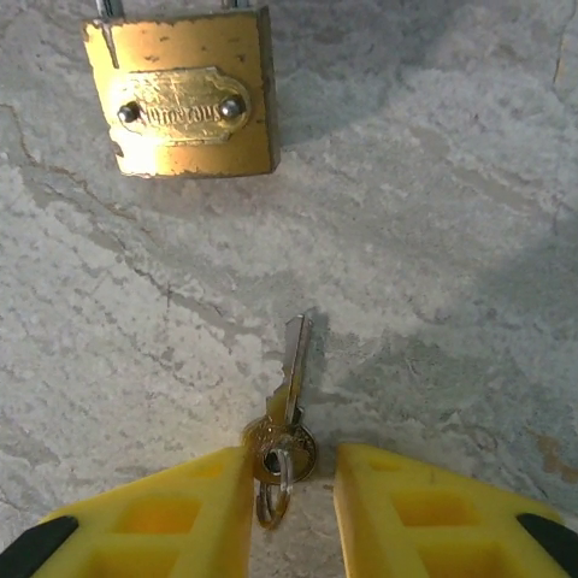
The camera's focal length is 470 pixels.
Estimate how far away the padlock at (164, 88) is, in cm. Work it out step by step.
True size ≈ 3.0 cm
Edges: (96, 88), (275, 88)
Size in the image = 275 - 96 = 179 px
Depth = focal length · true size / size in the image = 470 · 3.0 / 179 = 7.9 cm
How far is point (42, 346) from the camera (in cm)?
10.3
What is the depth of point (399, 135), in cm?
8.7
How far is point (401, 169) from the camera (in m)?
0.087
